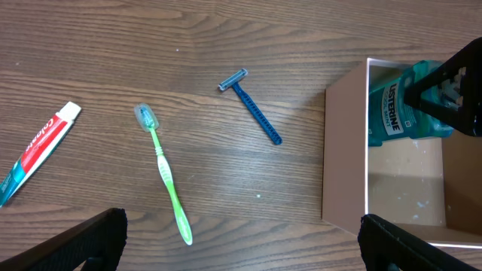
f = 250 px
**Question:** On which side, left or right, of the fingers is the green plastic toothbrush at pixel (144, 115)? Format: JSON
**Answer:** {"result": "left"}

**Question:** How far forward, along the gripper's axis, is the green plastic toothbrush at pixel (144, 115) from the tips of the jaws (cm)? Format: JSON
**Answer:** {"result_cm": 21.3}

